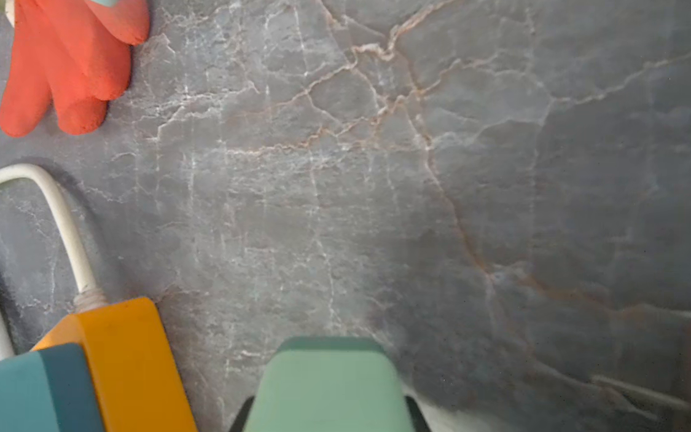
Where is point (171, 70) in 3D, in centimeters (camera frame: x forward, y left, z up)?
(16.6, 7.3, 5.7)

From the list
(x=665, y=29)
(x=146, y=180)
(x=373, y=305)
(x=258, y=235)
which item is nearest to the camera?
(x=665, y=29)

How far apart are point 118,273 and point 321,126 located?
0.392 ft

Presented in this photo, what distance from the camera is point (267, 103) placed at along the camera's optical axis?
0.142 m

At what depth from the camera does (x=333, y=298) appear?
0.430 feet

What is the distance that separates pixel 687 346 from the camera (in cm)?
9.1

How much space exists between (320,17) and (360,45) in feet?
0.059

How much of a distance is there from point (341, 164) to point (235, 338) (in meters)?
0.071

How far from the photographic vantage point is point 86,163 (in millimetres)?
196

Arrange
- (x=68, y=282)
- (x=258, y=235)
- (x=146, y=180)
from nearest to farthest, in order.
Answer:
1. (x=258, y=235)
2. (x=146, y=180)
3. (x=68, y=282)

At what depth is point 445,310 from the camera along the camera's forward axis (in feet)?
0.377

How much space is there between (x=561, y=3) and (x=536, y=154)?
0.112 feet

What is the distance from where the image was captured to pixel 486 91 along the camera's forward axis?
0.355ft

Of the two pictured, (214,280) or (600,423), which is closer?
(600,423)

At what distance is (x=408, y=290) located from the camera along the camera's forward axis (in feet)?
0.392

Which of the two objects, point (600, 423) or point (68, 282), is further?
point (68, 282)

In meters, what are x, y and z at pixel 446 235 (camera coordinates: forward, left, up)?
(0.114, -0.027, -0.005)

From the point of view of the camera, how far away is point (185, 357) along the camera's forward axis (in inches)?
6.41

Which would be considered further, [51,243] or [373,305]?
[51,243]

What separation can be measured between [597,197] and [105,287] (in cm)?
19.4

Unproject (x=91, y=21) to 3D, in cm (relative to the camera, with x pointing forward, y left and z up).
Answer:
(16.7, 10.9, 7.8)

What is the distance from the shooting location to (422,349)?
11.8 centimetres

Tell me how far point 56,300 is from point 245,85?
15.5cm
